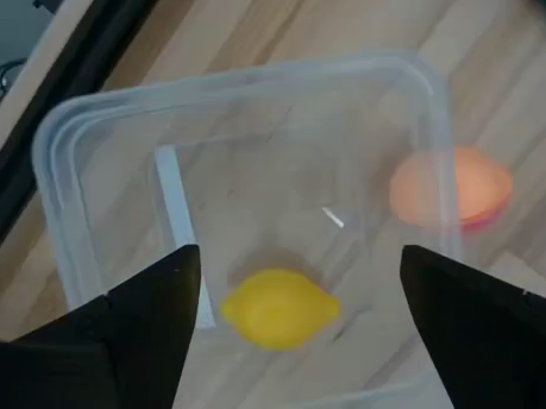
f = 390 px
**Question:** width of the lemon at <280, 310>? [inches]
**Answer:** 1.9 inches

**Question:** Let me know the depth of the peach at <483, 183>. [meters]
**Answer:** 0.187 meters

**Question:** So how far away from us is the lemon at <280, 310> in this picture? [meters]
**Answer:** 0.202 meters

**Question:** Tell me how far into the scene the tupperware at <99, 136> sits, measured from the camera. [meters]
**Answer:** 0.218 meters

